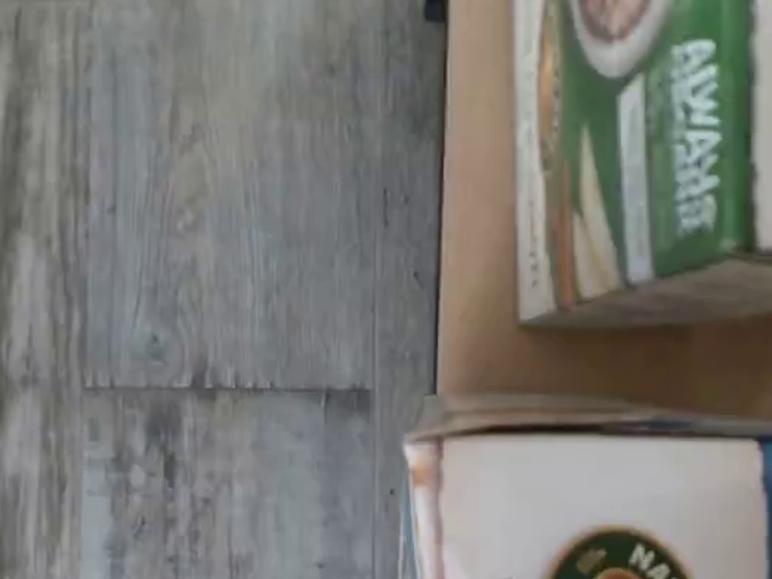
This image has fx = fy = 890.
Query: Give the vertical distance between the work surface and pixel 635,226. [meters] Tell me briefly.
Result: Relative to the work surface, the height of pixel 635,226 is 0.161 meters.
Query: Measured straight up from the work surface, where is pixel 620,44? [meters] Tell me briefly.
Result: Measured up from the work surface, pixel 620,44 is at 0.157 meters.
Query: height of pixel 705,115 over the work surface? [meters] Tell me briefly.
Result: Pixel 705,115 is 0.197 meters above the work surface.
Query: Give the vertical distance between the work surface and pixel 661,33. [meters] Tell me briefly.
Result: Measured up from the work surface, pixel 661,33 is at 0.181 meters.
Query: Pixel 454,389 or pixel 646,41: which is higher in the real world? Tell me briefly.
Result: The one that's higher is pixel 646,41.
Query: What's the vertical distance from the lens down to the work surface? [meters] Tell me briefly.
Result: The lens's height over the work surface is 0.330 meters.
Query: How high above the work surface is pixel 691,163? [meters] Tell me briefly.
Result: Pixel 691,163 is 0.192 meters above the work surface.
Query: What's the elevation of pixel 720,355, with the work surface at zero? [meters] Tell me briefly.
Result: Pixel 720,355 is 0.000 meters above the work surface.
